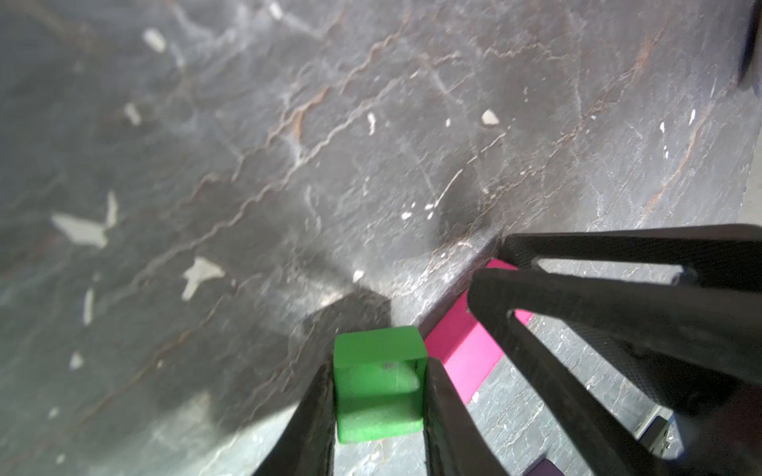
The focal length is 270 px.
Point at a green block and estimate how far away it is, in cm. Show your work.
Location: (378, 383)
Edge pixels: (334, 388), (424, 382)
Size in pixels = sqrt((424 - 334)^2 + (388 - 382)^2) = 90 px
True size ≈ 2.7 cm
Depth = focal length * true size / size in pixels = 270 * 2.7 / 90 = 8.1 cm
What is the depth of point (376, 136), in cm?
8.2
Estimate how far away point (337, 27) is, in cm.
7.0
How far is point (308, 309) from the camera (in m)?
0.084
